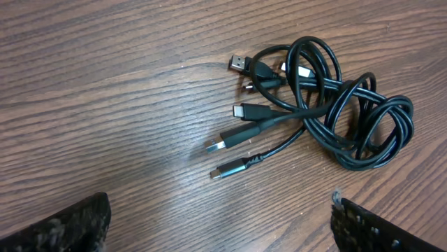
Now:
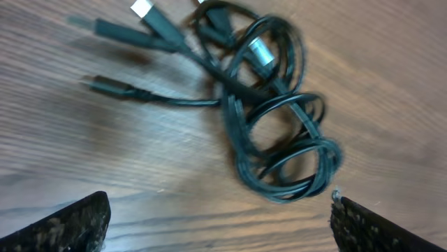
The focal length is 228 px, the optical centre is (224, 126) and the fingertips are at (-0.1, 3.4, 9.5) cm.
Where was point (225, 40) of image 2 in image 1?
[275, 82]
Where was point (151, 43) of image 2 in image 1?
[261, 127]
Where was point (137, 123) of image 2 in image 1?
[259, 178]
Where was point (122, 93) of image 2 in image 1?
[244, 167]
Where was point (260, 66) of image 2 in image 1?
[306, 81]
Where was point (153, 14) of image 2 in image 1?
[250, 110]
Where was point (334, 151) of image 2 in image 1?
[401, 105]
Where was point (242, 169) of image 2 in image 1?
[343, 161]
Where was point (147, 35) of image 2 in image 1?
[254, 124]
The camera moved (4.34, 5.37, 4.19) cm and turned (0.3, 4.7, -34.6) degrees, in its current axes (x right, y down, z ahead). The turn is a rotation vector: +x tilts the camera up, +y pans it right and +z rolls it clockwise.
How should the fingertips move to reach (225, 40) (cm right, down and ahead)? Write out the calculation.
In image 1: (275, 82)
Lens distortion: small
With the camera's turn undone = (275, 82) rotated by (-0.3, -4.7, 34.6) degrees = (272, 115)
Disparity in y = 115 - 40 = 75 px
Pixels from centre = 115 - 126 = -11 px
Depth = (focal length * move down - pixels from centre * move ahead) / disparity = (228 * 5.37 - (-11) * 4.19) / 75 = (1224.36 - (-46.09)) / 75 = 1270.45 / 75 = 16.9 cm
Right of the camera = (x - centre x) * depth / focal length = (225 - 224) * 16.9 / 228 = 0.1 cm
Down from the camera = (y - centre y) * depth / focal length = (40 - 126) * 16.9 / 228 = -6.4 cm
From the fingertips = (right, down, depth) - fingertips = (0.1, -6.4, 16.9) - (-0.1, 3.4, 9.5) = (0.2, -9.8, 7.4) cm
Would closing now pinch that exact spot? no
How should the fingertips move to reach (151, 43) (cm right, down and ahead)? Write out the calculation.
In image 1: (261, 127)
Lens distortion: small
With the camera's turn undone = (261, 127) rotated by (-0.3, -4.7, 34.6) degrees = (236, 143)
Disparity in y = 143 - 43 = 100 px
Pixels from centre = 143 - 126 = 17 px
Depth = (focal length * move down - pixels from centre * move ahead) / disparity = (228 * 5.37 - 17 * 4.19) / 100 = (1224.36 - 71.23) / 100 = 1153.13 / 100 = 11.5 cm
Right of the camera = (x - centre x) * depth / focal length = (151 - 224) * 11.5 / 228 = -3.7 cm
Down from the camera = (y - centre y) * depth / focal length = (43 - 126) * 11.5 / 228 = -4.2 cm
From the fingertips = (right, down, depth) - fingertips = (-3.7, -4.2, 11.5) - (-0.1, 3.4, 9.5) = (-3.6, -7.6, 2.0) cm
Would closing now pinch that exact spot? no
